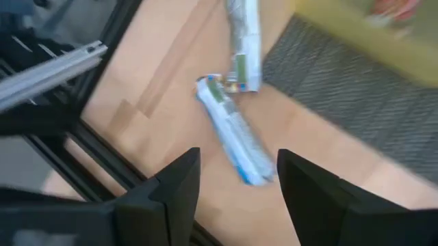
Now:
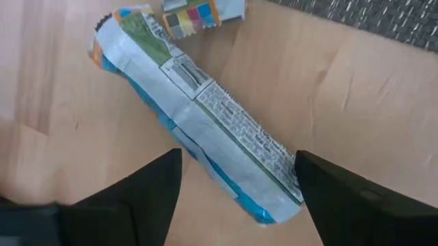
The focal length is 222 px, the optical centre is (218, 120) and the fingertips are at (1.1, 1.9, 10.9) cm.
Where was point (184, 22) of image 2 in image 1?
[233, 87]
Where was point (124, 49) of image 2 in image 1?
[206, 93]
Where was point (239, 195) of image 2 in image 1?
[238, 165]
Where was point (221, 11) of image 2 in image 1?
[248, 87]
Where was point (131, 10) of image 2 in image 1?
[212, 78]
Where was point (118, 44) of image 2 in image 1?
[204, 90]
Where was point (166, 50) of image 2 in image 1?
[224, 97]
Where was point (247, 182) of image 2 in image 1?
[242, 160]
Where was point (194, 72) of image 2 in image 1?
[233, 108]
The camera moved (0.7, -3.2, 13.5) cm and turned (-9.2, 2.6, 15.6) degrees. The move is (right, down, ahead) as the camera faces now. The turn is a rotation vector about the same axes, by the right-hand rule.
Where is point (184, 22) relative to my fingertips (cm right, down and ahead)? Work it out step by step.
Match in image 1: (233, 87)
Lens distortion: small
With the camera's turn undone = (233, 87) rotated by (9.2, -2.6, -15.6) degrees = (209, 48)
Parallax in y = 48 - 22 = 26 px
Pixels from centre = 48 - 120 = -72 px
Depth = (focal length × move down - pixels from centre × move ahead) / parallax = (222 × (-3.2) - (-72) × 13.5) / 26 = (-710.4 - (-972)) / 26 = 261.6 / 26 = 10.1 cm
Right of the camera = (x - centre x) × depth / focal length = (184 - 218) × 10.1 / 222 = -1.5 cm
Down from the camera = (y - centre y) × depth / focal length = (22 - 120) × 10.1 / 222 = -4.5 cm
From the fingertips = (right, down, depth) - fingertips = (-1.5, -4.5, 10.1) - (1.1, 1.9, 10.9) = (-2.6, -6.4, -0.8) cm
Between the fingers? no
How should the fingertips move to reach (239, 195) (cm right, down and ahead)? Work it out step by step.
Match in image 1: (238, 165)
Lens distortion: small
With the camera's turn undone = (238, 165) rotated by (9.2, -2.6, -15.6) degrees = (234, 124)
Parallax in y = 124 - 195 = -71 px
Pixels from centre = 124 - 120 = 4 px
Depth = (focal length × move down - pixels from centre × move ahead) / parallax = (222 × (-3.2) - 4 × 13.5) / (-71) = (-710.4 - 54) / (-71) = -764.4 / (-71) = 10.8 cm
Right of the camera = (x - centre x) × depth / focal length = (239 - 218) × 10.8 / 222 = 1.0 cm
Down from the camera = (y - centre y) × depth / focal length = (195 - 120) × 10.8 / 222 = 3.6 cm
From the fingertips = (right, down, depth) - fingertips = (1.0, 3.6, 10.8) - (1.1, 1.9, 10.9) = (-0.1, 1.7, -0.1) cm
Between the fingers? maybe
